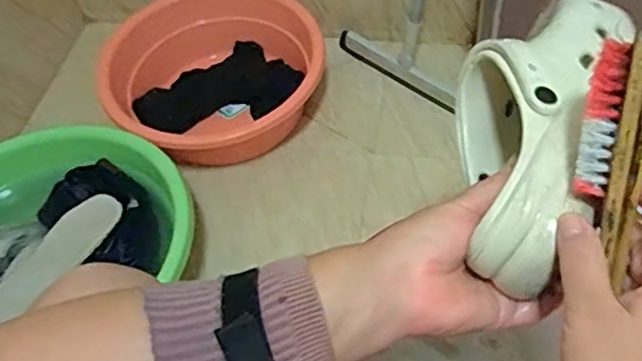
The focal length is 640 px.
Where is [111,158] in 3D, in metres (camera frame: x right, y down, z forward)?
(-0.293, -0.033, 0.959)

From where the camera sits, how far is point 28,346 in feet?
1.116

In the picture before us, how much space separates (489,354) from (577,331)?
1.472 ft

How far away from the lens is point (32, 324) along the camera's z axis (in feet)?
1.153

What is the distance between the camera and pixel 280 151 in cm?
104.2

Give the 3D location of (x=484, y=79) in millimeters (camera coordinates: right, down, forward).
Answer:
(119, -73, 452)

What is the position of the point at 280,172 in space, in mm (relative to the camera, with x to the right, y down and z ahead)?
(-60, -14, 1032)

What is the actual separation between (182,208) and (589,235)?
2.143 ft

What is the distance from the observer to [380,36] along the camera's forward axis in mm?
1150

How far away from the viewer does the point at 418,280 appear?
1.174ft

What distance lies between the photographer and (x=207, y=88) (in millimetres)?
1101

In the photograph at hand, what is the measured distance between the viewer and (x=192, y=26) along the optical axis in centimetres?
111.8

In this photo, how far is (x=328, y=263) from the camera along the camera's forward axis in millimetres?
370

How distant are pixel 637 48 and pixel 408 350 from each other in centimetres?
52.7

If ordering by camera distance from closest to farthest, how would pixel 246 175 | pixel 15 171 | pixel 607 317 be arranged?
pixel 607 317
pixel 15 171
pixel 246 175

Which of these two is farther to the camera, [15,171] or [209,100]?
[209,100]

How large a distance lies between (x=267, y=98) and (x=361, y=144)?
0.620 ft

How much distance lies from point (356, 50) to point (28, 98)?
539mm

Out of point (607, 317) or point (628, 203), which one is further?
point (628, 203)

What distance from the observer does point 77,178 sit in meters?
0.921

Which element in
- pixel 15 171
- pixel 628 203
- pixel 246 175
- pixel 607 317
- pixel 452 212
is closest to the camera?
pixel 607 317

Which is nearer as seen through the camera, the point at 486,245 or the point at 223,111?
the point at 486,245

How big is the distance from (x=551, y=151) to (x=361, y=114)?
70.9 centimetres
